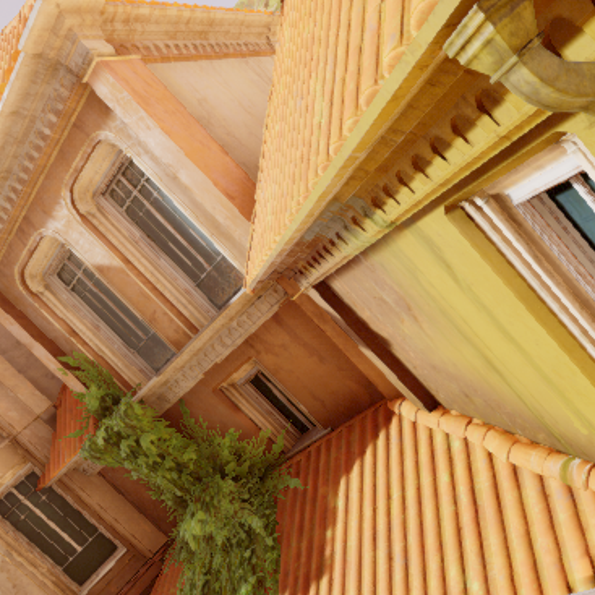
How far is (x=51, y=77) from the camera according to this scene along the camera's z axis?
738cm

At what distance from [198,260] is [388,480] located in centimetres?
445

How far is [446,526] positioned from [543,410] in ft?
6.30

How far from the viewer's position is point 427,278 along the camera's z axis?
171 inches

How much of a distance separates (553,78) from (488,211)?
73.2 inches

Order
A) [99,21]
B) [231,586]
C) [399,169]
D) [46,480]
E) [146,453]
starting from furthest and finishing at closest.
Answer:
1. [46,480]
2. [146,453]
3. [231,586]
4. [99,21]
5. [399,169]

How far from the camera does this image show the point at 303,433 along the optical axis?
9.38 metres

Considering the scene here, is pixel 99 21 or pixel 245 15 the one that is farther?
pixel 245 15

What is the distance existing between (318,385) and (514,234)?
5288 millimetres

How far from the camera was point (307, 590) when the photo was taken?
6924 millimetres

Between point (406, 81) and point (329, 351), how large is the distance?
603 centimetres

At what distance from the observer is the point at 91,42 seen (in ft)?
23.1

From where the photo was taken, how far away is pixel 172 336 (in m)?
8.86

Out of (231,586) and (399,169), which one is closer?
(399,169)

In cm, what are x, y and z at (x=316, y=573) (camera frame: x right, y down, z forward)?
(29, 371, 691)

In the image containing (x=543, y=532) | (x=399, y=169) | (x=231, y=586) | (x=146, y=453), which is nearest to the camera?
(x=399, y=169)

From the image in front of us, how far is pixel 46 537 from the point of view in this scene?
38.2 ft

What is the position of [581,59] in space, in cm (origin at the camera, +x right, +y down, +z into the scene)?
(106, -88, 182)

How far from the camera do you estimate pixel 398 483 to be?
21.2ft

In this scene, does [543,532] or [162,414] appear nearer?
[543,532]

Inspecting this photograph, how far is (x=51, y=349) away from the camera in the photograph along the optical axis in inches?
397

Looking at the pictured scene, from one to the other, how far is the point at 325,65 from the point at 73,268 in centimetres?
770

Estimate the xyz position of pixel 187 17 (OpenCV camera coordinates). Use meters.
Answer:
(-1.68, -4.45, 8.66)
